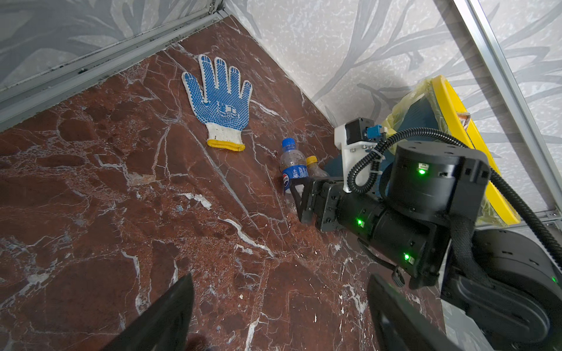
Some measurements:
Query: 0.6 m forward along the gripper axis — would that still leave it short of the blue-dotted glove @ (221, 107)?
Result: no
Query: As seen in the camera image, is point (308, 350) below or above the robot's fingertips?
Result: Point (308, 350) appears below the robot's fingertips in the camera image.
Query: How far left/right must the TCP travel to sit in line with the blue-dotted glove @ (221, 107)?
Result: Just about 0.117 m left.
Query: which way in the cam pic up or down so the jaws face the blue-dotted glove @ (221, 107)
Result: The gripper should go up.
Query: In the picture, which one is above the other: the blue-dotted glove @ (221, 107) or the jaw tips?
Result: In the picture, the blue-dotted glove @ (221, 107) is above the jaw tips.
